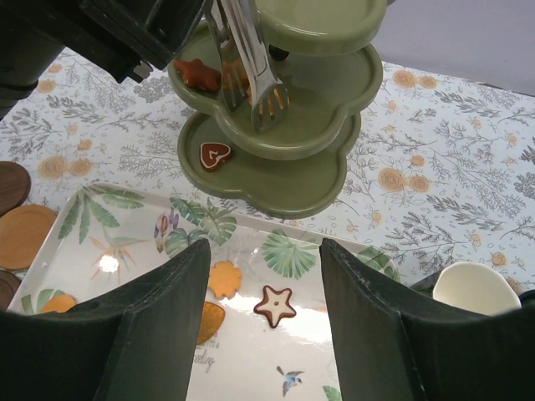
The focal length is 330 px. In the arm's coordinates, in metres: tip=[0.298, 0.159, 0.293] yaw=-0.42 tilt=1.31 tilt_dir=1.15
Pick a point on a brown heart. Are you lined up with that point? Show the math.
Brown heart: at (216, 154)
Where the gripper would land if it went straight down: (264, 314)
Gap right in the image ≈ -0.072 m
Gap up in the image ≈ 0.222 m
Image right, in the arm's axes = (cos(yaw), sin(yaw)) = (cos(-0.42), sin(-0.42)) = (0.913, -0.408)
Image up, in the arm's axes = (-sin(yaw), cos(yaw)) = (0.408, 0.913)
Move = gap right * image right + gap up * image up = -0.072 * (0.913, -0.408) + 0.222 * (0.408, 0.913) = (0.025, 0.232) m
Target = tip + move = (0.298, 0.159) + (0.025, 0.232) = (0.323, 0.391) m
Distance to move = sqrt(0.025^2 + 0.232^2) = 0.233 m
Lined up (within 0.02 m)? 0.233 >= 0.02, so no
